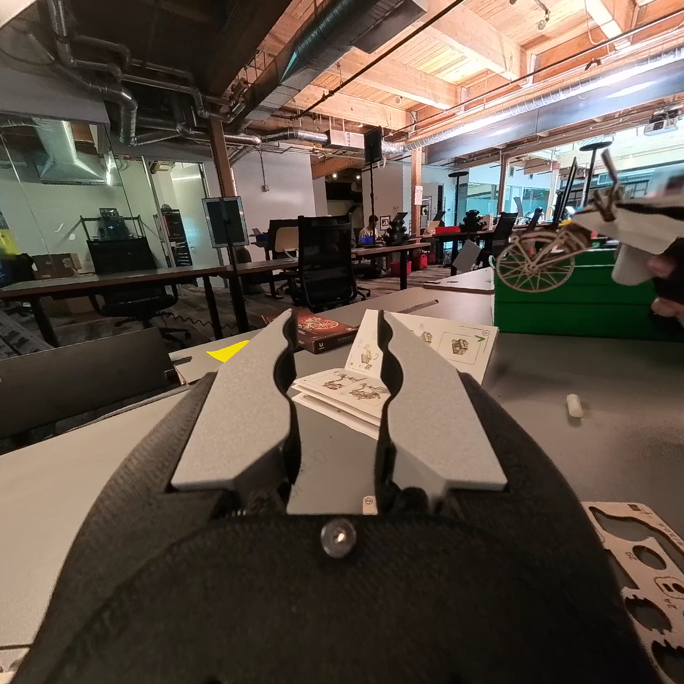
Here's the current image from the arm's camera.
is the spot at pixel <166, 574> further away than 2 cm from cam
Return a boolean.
True

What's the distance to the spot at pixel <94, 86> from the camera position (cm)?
327

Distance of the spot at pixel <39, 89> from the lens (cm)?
317

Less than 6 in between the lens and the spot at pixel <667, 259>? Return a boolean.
False

